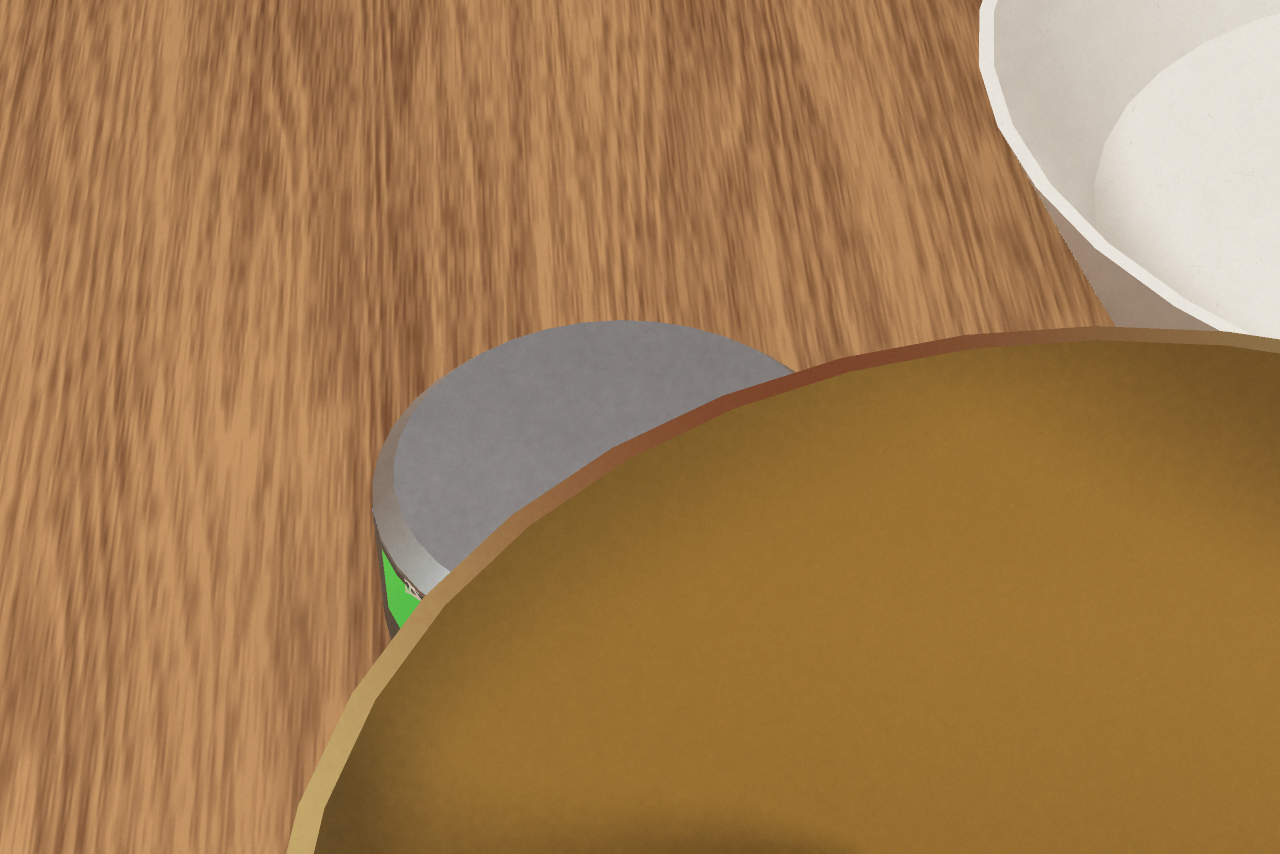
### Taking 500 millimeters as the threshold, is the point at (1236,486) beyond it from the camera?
Nope

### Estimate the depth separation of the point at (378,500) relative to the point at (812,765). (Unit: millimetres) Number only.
61

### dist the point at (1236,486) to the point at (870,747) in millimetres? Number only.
69

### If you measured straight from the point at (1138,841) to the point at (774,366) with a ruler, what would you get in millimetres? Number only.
111

